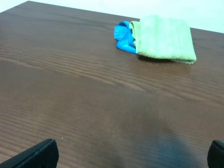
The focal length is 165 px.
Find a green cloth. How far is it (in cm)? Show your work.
Location: (165, 38)
Edge pixels: (132, 32), (192, 42)
Apparent size = sqrt((192 - 132)^2 + (42 - 32)^2) = 61 px
True size: about 14.5 cm
Distance from the camera = focal length * true size / apparent size = 165 * 14.5 / 61 = 39.2 cm
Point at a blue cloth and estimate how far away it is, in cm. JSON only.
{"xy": [124, 37], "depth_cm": 41.7}
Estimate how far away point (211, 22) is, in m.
0.548
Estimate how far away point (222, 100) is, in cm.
32.3
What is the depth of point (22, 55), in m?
0.382
